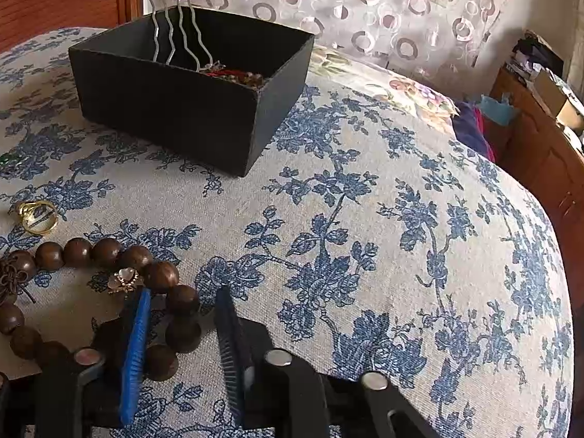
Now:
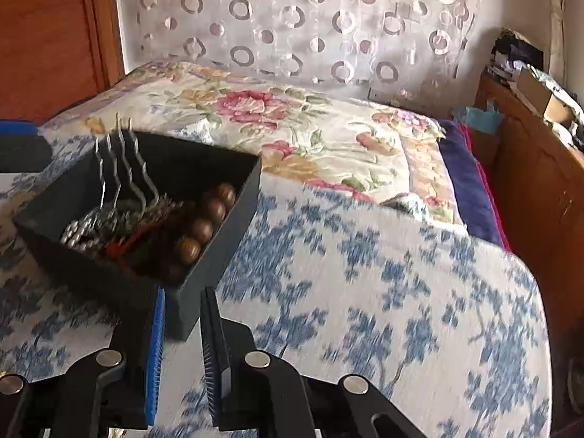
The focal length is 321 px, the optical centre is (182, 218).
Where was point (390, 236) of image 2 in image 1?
[424, 138]
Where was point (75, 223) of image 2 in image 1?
hidden
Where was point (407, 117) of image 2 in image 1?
[423, 90]
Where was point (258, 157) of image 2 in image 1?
[312, 35]
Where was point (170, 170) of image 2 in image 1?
[224, 44]
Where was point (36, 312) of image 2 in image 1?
[76, 151]
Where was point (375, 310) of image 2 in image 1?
[418, 186]
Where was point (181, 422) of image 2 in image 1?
[245, 252]
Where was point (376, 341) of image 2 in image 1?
[424, 210]
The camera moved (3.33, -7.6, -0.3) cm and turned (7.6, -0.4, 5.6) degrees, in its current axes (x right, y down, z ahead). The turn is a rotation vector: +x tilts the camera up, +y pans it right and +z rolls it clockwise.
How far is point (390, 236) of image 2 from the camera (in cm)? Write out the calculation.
Match in image 1: (424, 138)
Lens distortion: too large to triangulate
Depth by eye: about 22.4 cm
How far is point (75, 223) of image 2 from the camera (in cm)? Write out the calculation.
Match in image 1: hidden, so can't triangulate
Depth by eye: about 24.1 cm
